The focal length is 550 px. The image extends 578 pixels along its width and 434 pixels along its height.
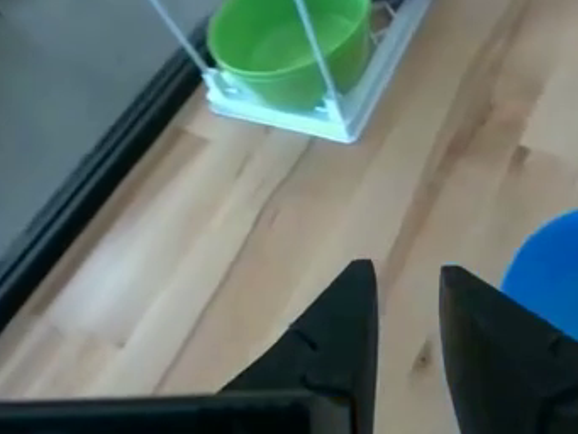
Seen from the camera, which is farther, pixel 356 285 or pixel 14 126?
pixel 14 126

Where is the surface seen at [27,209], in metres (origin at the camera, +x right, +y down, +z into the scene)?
(-0.794, -0.027, 1.804)

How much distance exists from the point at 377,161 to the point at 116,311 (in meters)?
0.204

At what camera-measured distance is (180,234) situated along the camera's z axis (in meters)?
0.405

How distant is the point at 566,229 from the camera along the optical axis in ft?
0.849

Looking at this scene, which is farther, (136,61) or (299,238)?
(136,61)

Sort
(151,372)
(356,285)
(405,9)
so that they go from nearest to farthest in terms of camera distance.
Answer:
(356,285)
(151,372)
(405,9)

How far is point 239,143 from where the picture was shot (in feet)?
1.414

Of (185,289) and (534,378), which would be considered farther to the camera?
(185,289)

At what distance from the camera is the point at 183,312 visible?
0.371 meters

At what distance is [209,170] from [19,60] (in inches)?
85.30

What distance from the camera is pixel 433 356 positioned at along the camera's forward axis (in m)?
0.299

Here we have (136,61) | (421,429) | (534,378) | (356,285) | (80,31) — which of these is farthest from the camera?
(80,31)

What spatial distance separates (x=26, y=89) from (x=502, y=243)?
86.29 inches

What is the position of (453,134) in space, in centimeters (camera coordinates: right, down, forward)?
(11.4, -5.7, 36.6)

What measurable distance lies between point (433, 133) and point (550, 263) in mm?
138

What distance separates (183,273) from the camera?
1.269 ft

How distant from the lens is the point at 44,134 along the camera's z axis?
1.976m

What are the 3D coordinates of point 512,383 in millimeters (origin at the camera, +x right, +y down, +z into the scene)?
(28, 21, 66)

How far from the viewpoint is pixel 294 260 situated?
1.186ft

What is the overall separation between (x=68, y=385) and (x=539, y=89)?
1.212 feet

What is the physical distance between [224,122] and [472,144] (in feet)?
0.649

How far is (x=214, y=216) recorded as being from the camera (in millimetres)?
403
